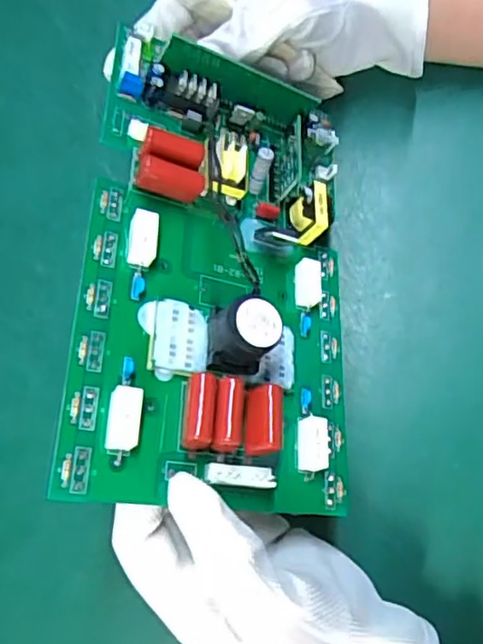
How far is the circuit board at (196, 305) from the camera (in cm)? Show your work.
Endpoints: (193, 42), (132, 506)
True size ≈ 20.7 cm
Size in the image = √((193 - 132)² + (506 - 42)²) = 468 px
Focal length ≈ 600 px
Depth = focal length · true size / size in the image = 600 · 20.7 / 468 = 26.5 cm
